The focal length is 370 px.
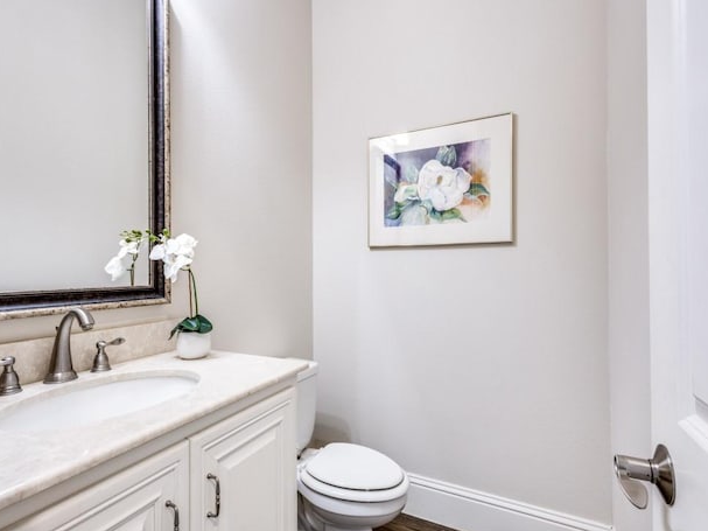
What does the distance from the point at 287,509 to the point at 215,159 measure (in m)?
1.25

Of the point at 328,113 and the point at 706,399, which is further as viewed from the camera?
the point at 328,113

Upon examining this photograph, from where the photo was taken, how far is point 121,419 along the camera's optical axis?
0.69m

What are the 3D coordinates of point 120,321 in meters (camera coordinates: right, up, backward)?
(-0.72, -0.17, -1.14)

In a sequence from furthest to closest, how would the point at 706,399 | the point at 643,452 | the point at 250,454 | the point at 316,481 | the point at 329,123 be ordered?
1. the point at 329,123
2. the point at 316,481
3. the point at 643,452
4. the point at 250,454
5. the point at 706,399

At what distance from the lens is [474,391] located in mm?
1675

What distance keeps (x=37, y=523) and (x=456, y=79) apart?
6.34 ft

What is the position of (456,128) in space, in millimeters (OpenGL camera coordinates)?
(467, 620, -1697)

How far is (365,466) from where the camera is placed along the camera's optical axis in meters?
1.40

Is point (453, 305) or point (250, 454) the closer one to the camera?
point (250, 454)

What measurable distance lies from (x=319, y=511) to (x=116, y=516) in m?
0.89

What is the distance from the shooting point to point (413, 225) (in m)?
1.79

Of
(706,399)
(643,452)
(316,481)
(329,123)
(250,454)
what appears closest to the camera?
(706,399)

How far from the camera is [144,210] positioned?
1.22m

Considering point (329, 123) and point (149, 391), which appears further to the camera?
point (329, 123)

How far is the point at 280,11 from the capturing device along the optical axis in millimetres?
1841

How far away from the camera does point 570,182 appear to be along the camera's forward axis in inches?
59.3

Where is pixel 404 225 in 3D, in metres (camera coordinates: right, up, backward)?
(0.25, 0.19, -1.82)

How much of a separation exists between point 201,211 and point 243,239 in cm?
24

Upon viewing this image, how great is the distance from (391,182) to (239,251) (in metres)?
0.81

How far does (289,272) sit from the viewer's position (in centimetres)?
188

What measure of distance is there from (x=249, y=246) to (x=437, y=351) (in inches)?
39.3

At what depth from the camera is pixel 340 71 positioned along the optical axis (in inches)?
79.3
